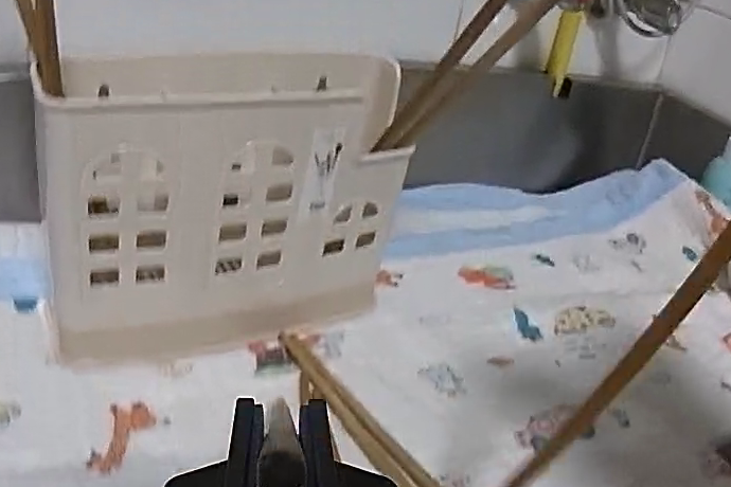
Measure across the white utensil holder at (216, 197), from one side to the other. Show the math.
Physical span ≈ 15.3 cm
Edge pixels: (217, 54), (238, 343)
Span in pixels = √((238 - 217)² + (343 - 54)²) = 290 px
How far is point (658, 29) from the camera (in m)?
0.50
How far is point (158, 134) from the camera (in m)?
0.27
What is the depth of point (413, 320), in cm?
39.4
